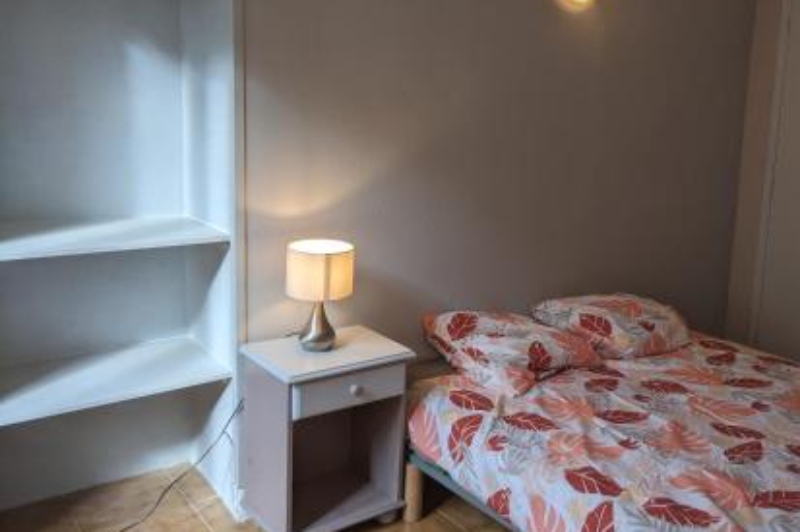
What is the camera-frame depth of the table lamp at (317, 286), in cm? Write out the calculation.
Edges: (319, 238), (319, 351)
Actual size across the view: about 34.2 cm
Size in the image = 351 - 238 = 113 px
Focal length: about 800 px
Depth = focal length * actual size / size in the image = 800 * 34.2 / 113 = 242.1 cm
